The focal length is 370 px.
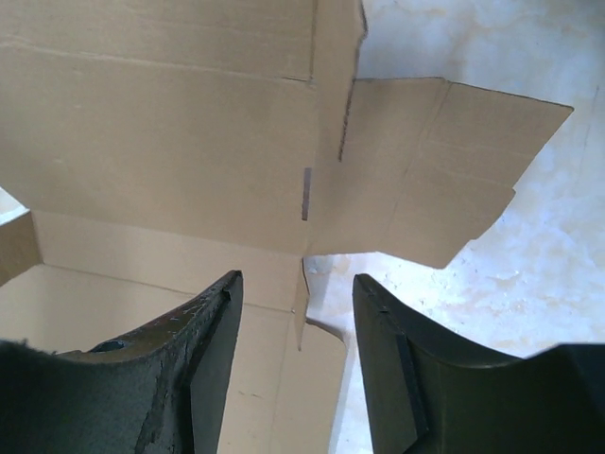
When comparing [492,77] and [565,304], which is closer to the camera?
[492,77]

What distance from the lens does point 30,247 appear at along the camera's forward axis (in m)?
0.361

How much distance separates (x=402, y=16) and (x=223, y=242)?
9.48 inches

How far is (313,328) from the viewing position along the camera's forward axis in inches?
13.74

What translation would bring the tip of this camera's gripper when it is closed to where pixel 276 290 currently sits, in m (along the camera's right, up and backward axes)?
(-0.020, -0.036, -0.196)

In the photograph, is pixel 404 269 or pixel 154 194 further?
pixel 404 269

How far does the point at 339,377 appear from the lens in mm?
354

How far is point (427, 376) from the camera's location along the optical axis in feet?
0.203

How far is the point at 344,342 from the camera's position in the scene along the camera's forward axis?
0.347m

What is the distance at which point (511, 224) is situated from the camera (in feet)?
1.007

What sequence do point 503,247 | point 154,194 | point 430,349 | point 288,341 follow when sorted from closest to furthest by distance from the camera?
point 430,349 → point 154,194 → point 503,247 → point 288,341

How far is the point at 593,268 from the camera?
0.303 meters

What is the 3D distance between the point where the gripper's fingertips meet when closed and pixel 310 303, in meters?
0.202

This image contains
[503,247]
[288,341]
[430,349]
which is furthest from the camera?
[288,341]

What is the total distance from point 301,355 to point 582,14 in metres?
0.360

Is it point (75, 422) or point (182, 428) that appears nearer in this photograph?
point (75, 422)

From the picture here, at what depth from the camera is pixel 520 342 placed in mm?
323

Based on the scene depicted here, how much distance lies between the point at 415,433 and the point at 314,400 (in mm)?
321

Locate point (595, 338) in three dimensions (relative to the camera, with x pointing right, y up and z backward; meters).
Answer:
(0.250, -0.092, -0.313)

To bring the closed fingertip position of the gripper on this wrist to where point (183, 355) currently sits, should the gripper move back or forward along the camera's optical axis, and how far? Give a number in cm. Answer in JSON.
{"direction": "back", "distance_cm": 7.3}

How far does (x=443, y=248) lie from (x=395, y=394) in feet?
0.746

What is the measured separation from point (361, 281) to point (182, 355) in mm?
72

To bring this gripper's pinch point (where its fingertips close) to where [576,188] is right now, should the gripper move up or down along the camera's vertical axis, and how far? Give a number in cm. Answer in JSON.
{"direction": "up", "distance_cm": 5.3}

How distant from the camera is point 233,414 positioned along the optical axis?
0.383 metres

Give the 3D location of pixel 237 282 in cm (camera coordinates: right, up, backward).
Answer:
(-2.3, -1.9, -13.4)

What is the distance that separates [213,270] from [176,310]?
25.8cm

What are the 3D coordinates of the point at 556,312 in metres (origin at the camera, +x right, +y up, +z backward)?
(0.218, -0.071, -0.314)
